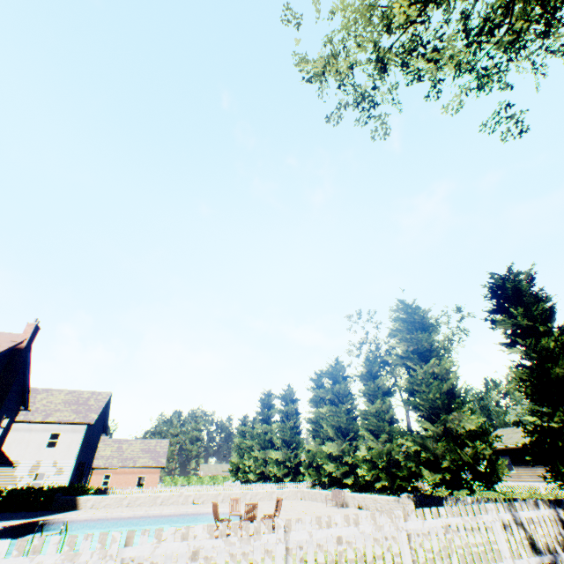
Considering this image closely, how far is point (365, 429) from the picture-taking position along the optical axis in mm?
23188

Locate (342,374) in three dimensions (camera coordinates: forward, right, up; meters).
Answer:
(29.42, 6.30, -9.70)

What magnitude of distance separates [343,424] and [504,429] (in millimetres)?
27122

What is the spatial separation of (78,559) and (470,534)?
7602mm

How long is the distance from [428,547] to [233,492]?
2461 centimetres

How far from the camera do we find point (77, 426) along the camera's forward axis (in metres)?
30.6

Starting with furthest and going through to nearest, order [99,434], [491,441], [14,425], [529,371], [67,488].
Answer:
[99,434] → [14,425] → [67,488] → [491,441] → [529,371]

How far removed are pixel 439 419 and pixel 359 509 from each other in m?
7.90

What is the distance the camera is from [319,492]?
23.8m

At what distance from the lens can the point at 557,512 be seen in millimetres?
7270

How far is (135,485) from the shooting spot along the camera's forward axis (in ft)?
146

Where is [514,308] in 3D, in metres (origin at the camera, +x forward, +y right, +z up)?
(15.72, 12.94, -1.50)

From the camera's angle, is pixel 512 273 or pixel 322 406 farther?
pixel 322 406

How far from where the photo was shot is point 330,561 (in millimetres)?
5129

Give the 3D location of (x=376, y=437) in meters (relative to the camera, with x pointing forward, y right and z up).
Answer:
(22.52, 7.56, -12.42)

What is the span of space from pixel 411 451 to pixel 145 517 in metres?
18.0

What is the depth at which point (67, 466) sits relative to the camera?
93.9 ft

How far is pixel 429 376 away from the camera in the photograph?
18781mm

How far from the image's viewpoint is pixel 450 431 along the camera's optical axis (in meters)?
17.3

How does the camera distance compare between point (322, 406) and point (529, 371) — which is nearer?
point (529, 371)

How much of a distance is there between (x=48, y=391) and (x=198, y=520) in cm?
2771

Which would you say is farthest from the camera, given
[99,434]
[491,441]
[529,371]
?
[99,434]

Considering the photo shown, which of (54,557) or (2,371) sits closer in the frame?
(54,557)
